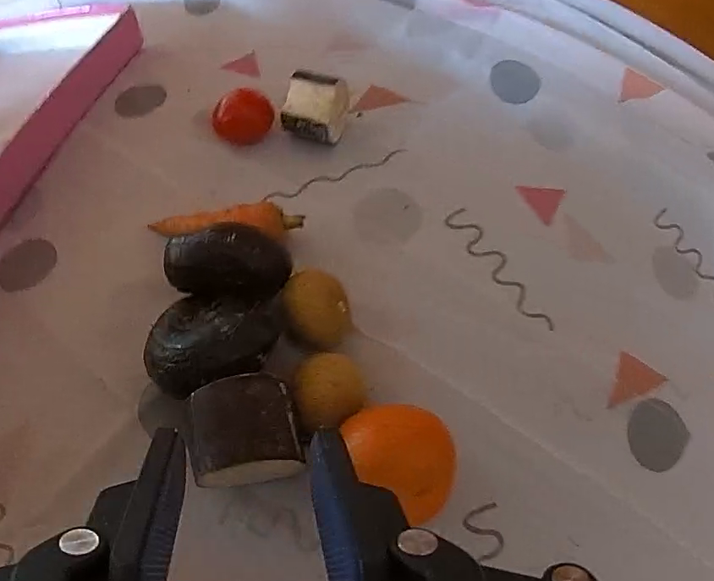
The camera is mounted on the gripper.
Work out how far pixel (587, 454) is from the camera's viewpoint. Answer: 177 millimeters
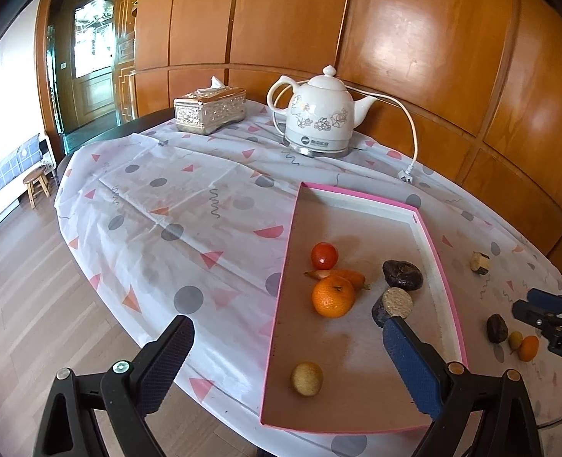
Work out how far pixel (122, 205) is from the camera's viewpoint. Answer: 310 millimeters
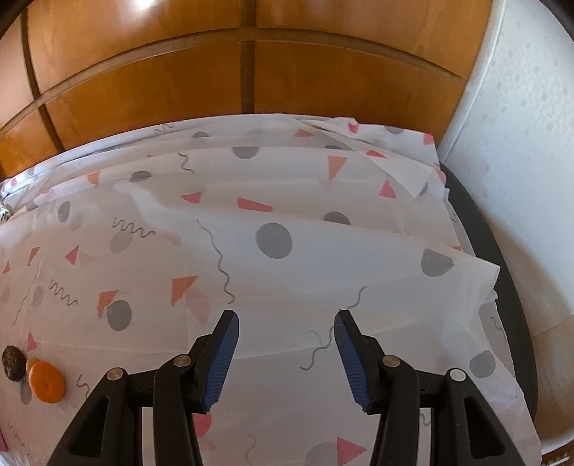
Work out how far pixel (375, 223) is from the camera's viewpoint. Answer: 251 millimeters
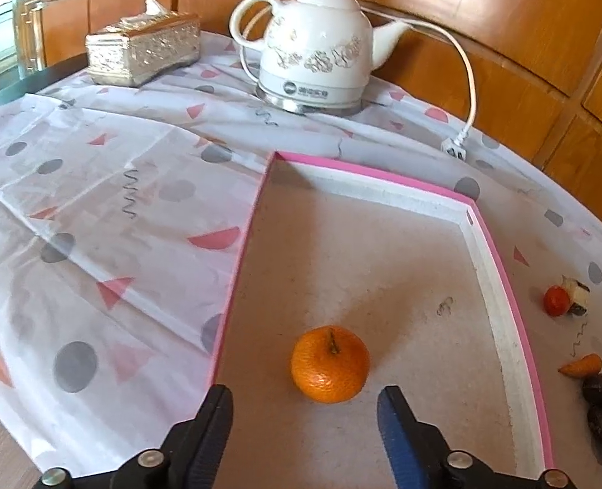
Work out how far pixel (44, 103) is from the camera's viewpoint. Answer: 396 millimeters
